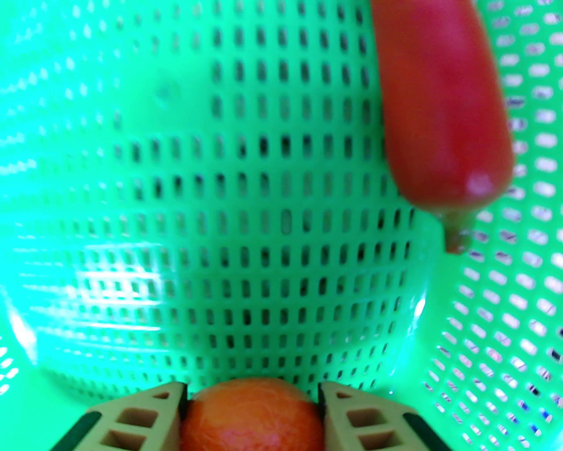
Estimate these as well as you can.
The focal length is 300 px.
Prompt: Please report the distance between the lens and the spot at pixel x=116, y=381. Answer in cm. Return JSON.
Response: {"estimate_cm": 11.4}

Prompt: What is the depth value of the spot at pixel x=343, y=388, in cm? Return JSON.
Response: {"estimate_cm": 7.7}

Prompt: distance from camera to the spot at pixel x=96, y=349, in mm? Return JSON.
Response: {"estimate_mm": 108}

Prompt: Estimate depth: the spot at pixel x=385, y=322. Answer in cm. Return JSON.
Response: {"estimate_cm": 10.5}

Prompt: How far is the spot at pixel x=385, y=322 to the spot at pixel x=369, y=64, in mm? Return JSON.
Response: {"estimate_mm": 95}

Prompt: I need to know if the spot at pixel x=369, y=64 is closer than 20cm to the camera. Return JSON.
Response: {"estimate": true}

